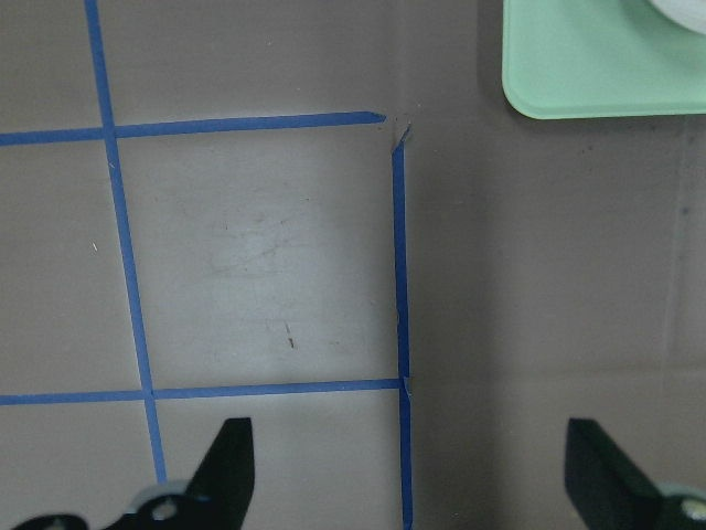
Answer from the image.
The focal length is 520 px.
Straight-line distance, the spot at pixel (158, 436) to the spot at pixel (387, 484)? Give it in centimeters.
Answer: Approx. 22.7 centimeters
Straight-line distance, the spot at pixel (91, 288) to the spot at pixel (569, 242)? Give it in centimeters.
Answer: Approx. 42.8 centimeters
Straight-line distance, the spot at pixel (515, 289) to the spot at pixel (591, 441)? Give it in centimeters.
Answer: Approx. 35.3 centimeters
